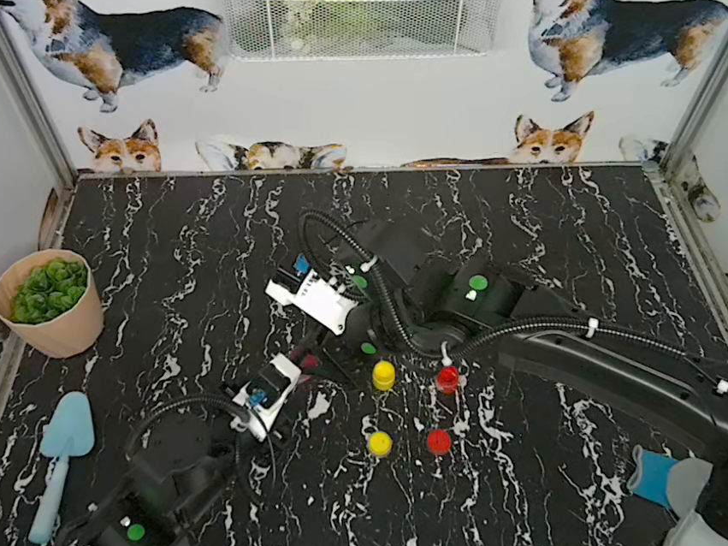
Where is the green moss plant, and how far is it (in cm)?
(52, 287), 92.7 cm
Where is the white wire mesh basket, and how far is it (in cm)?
(446, 0), 86.3 cm
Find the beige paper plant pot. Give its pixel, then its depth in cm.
(62, 335), 90.5 cm
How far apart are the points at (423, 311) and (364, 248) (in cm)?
8.0
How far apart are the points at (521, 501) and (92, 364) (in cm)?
65.6
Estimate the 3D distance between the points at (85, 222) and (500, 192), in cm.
77.2
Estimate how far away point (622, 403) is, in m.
0.485
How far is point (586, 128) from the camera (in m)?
1.229
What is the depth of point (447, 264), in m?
1.118
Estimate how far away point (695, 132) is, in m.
1.188
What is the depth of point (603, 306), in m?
1.044
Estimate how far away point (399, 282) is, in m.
0.561
